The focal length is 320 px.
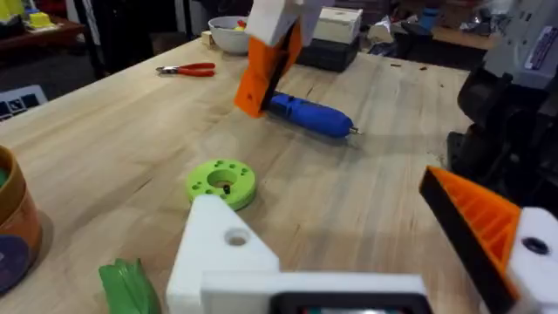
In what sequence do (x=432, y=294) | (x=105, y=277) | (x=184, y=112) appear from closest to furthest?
(x=105, y=277), (x=432, y=294), (x=184, y=112)

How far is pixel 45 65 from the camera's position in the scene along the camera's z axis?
3.058 metres

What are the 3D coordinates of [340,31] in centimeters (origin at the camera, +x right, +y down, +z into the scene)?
(15.7, -31.5, 77.8)

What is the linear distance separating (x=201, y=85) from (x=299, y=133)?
0.877 ft

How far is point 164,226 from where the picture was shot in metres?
0.367

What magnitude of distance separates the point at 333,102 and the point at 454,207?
0.496 metres

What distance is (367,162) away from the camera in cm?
48.9

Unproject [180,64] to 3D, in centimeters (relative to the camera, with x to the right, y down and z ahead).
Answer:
(-23.7, -23.3, 77.8)

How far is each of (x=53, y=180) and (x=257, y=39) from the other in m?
0.331

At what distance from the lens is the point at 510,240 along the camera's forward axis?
14.3cm

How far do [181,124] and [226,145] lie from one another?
0.340 feet

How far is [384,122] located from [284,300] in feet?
1.773

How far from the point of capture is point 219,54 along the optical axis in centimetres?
85.9

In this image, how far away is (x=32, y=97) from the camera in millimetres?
1328

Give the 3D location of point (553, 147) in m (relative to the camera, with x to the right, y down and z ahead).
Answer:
(0.304, -0.014, 0.349)

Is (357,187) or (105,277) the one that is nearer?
(105,277)

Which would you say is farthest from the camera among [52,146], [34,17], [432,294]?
[34,17]

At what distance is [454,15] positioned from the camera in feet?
5.764

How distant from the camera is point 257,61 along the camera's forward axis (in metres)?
0.332

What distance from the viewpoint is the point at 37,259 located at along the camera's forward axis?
32.4cm

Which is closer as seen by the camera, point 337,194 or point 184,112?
point 337,194

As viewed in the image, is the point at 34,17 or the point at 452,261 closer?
the point at 452,261

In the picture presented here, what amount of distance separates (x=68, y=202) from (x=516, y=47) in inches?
21.74
